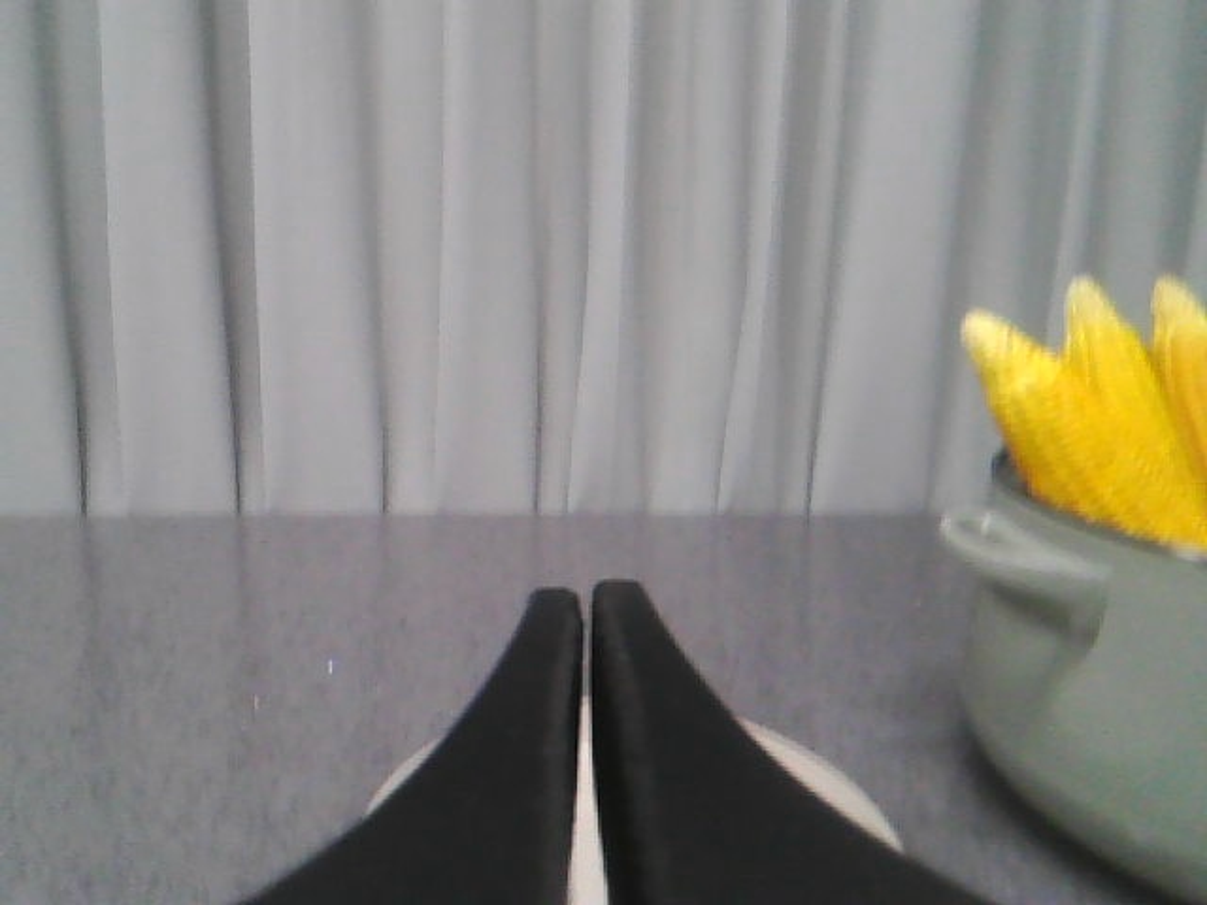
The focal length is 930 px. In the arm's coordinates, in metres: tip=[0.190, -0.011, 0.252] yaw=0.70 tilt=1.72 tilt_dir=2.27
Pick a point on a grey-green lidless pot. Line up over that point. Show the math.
Grey-green lidless pot: at (1083, 689)
Where the gripper would land: below the image
Error right in the image ≈ 0.190 m
Error up in the image ≈ 0.204 m
Image right, in the arm's axes = (cos(yaw), sin(yaw)) = (cos(0.70), sin(0.70)) = (0.765, 0.644)
Image up, in the arm's axes = (-sin(yaw), cos(yaw)) = (-0.644, 0.765)
Move = error right × image right + error up × image up = 0.190 × (0.765, 0.644) + 0.204 × (-0.644, 0.765) = (0.014, 0.278) m
New position = tip + move = (0.190, -0.011) + (0.014, 0.278) = (0.204, 0.267) m
Length of the move = √(0.014² + 0.278²) = 0.278 m
Lined up before moving (within 0.02 m)? 0.278 ≥ 0.02, so no
